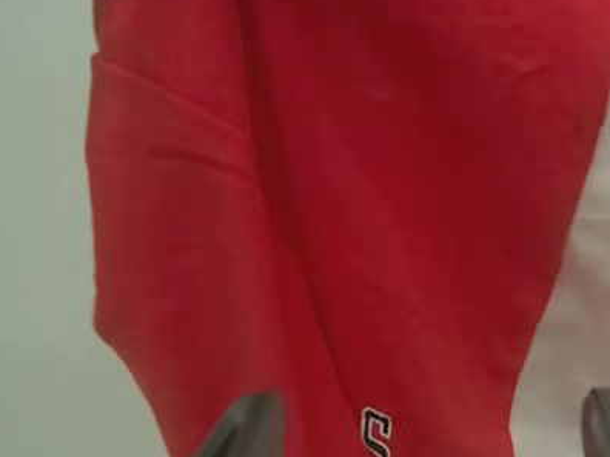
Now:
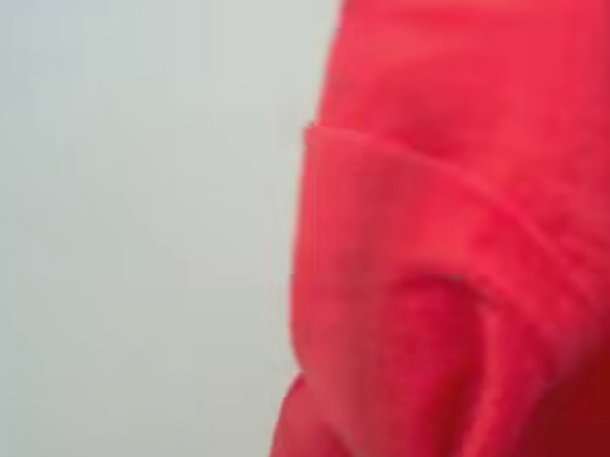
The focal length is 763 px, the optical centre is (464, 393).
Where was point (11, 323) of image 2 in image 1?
[11, 207]
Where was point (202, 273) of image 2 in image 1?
hidden
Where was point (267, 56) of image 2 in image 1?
out of view
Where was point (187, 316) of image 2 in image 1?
hidden
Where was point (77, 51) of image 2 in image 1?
out of view
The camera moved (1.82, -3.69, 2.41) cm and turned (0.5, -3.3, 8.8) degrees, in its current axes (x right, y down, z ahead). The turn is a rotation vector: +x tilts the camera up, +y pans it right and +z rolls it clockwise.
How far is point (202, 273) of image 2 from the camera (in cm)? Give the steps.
Same point in image 1: hidden, so can't triangulate
Depth by eye ≈ 72.8 cm
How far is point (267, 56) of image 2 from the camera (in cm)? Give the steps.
Same point in image 1: out of view, so can't triangulate
Depth by eye ≈ 71.2 cm
